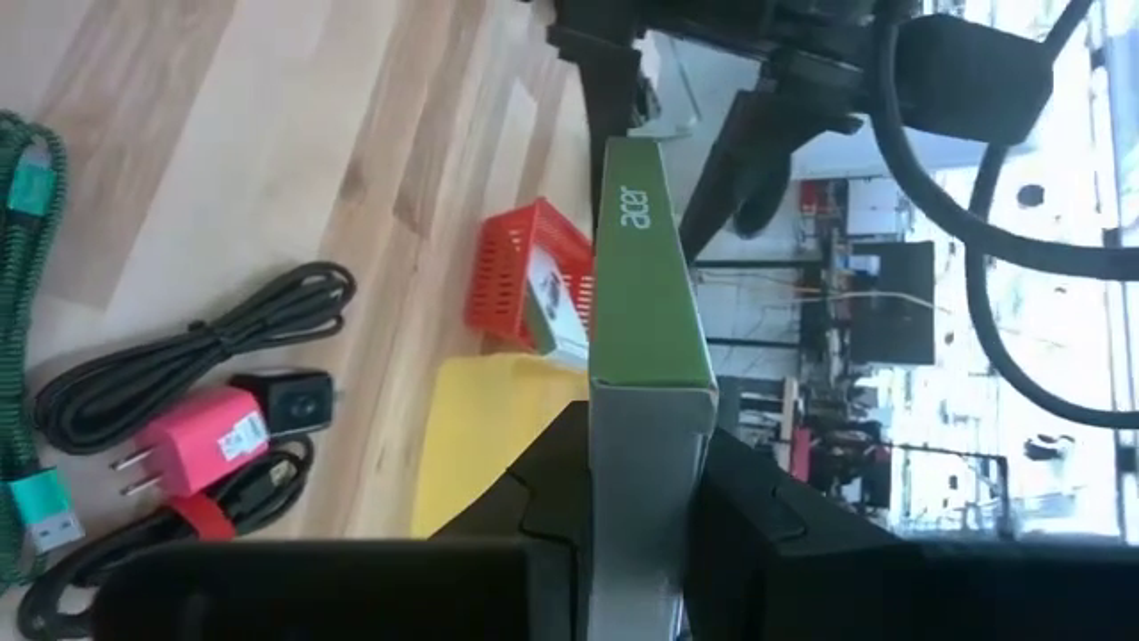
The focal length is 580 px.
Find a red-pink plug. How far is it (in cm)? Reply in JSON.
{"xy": [207, 437], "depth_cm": 24.3}
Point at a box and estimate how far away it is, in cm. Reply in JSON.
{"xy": [650, 367], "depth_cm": 7.4}
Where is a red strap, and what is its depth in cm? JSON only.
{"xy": [200, 510], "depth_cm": 25.2}
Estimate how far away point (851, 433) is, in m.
3.240
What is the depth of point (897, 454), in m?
3.182
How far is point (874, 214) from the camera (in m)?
3.299
